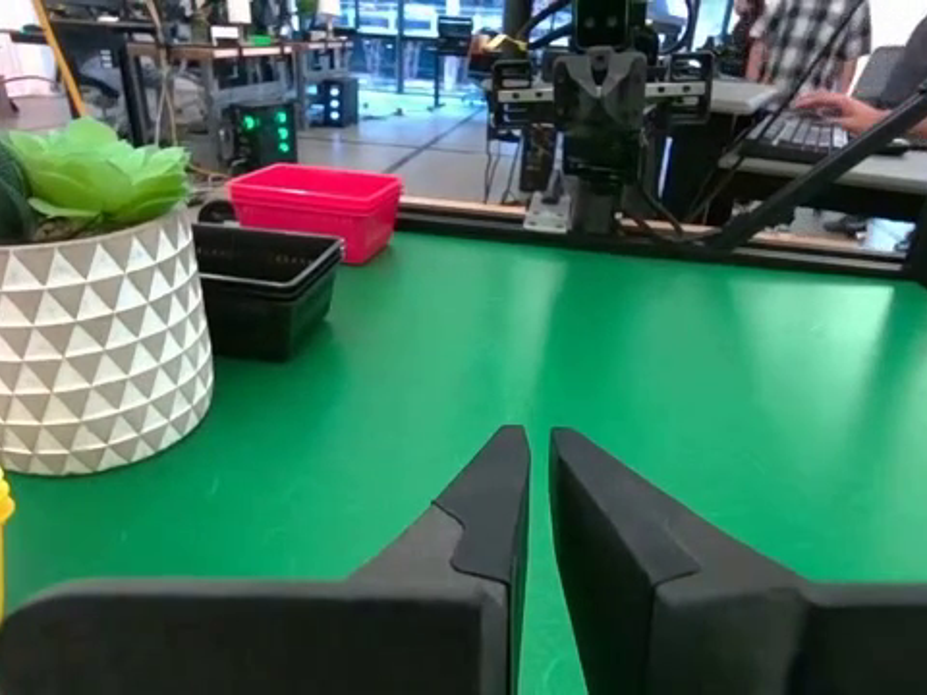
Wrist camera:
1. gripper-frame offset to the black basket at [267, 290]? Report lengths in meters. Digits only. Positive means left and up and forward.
(0.148, -0.046, 0.301)
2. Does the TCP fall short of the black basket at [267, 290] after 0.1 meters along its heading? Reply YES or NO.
YES
